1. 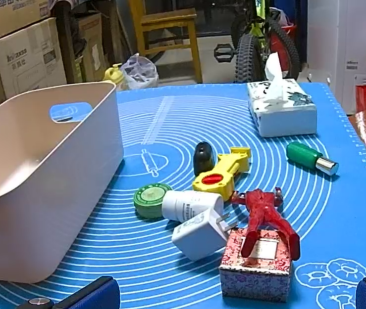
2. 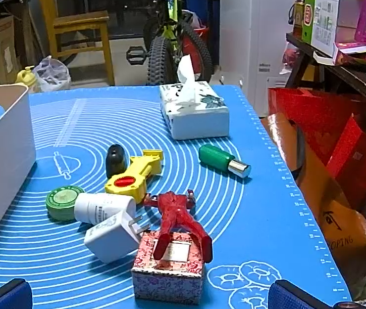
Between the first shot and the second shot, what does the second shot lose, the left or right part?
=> left
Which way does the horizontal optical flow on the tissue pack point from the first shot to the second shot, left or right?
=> left
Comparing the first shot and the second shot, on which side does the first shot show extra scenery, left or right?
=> left
